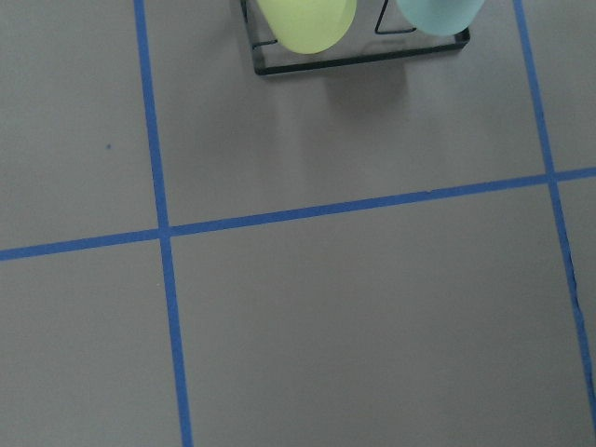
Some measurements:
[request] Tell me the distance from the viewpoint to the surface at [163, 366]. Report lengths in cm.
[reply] Roughly 41.9 centimeters.
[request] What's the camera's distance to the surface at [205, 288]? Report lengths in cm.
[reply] Approximately 42.7 centimeters.
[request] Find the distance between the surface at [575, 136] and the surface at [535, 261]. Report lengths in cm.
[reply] About 14.4 centimeters, straight-line.
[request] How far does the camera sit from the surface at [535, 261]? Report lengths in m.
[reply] 0.451 meters, roughly.
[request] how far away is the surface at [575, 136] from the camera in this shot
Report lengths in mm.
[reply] Approximately 464 millimeters.
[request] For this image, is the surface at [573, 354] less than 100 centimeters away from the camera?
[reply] yes
